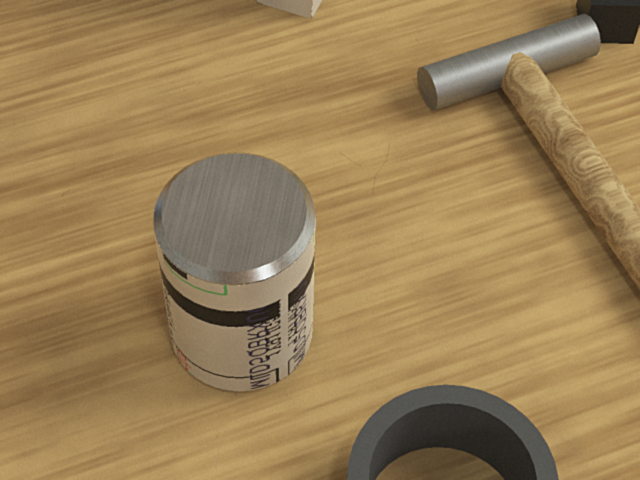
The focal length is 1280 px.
Depth reading at the can at (237, 269)?
approx. 56.2 centimetres

Which lies at the greater depth: the hammer at (547, 117) or pixel (170, 213)?
the hammer at (547, 117)

How far would I have to move to get from the can at (237, 269) to pixel (170, 213) in a straight line?
approx. 4.3 centimetres

i need the depth for pixel (272, 176)
approx. 59.1 centimetres

Seen from the camera, which is farther off, pixel (128, 125) or pixel (170, 326)?
pixel (128, 125)

The hammer at (547, 117) to pixel (606, 234), how far?
approx. 7.9 centimetres

What's the camera's distance to pixel (606, 234)?
approx. 69.3 centimetres

Could you tell me how far apart pixel (272, 176) and pixel (205, 5) really are?
approx. 24.9 centimetres

